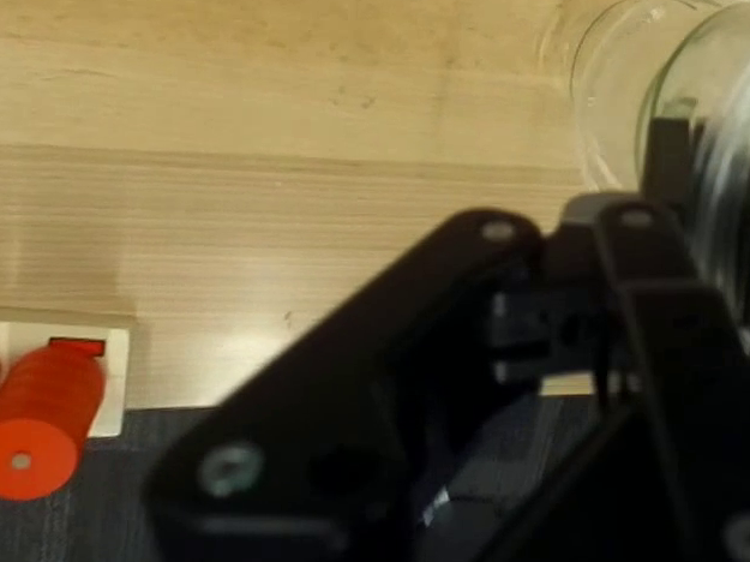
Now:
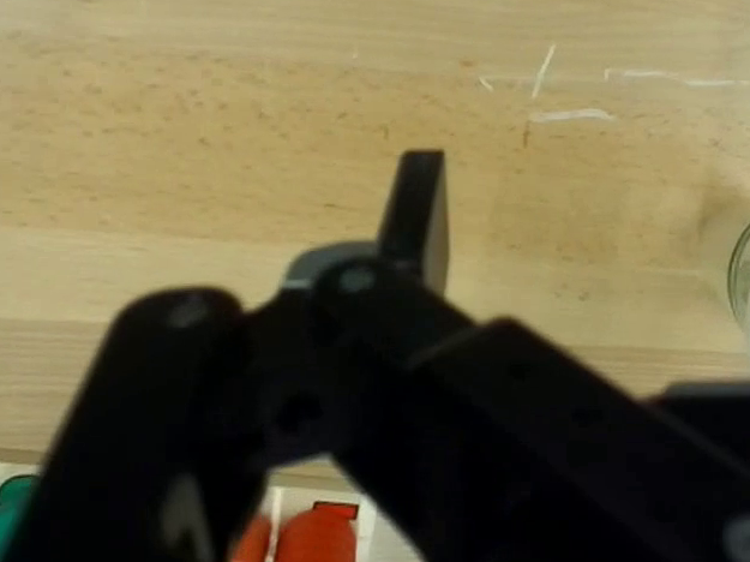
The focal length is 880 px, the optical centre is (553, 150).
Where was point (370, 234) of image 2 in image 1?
[89, 27]
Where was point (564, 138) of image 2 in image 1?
out of view
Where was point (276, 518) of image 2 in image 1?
[8, 355]
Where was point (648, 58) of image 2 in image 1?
out of view
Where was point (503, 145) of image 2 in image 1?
out of view
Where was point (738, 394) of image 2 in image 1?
on the gripper
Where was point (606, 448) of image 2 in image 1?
on the gripper
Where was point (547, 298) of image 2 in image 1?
[324, 105]
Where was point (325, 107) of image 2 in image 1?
out of view
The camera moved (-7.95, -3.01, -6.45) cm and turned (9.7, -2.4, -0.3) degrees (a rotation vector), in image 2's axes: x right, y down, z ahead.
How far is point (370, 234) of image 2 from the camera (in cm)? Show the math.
Same point in image 1: (89, 27)
Lens distortion: small
With the camera's turn undone = (89, 27) rotated by (-9.7, 2.4, 0.3) degrees = (139, 176)
Parallax in x = 139 - 370 = -231 px
Pixels from centre = 139 - 553 = -414 px
Depth = (focal length * move right - pixels from centre * move ahead) / parallax = (880 * (-7.95) - (-414) * (-6.45)) / (-231) = (-6996 - 2670.3) / (-231) = -9666.3 / (-231) = 41.8 cm
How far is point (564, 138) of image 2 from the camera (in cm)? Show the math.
Same point in image 1: out of view, so can't triangulate
Estimated depth ≈ 43.3 cm
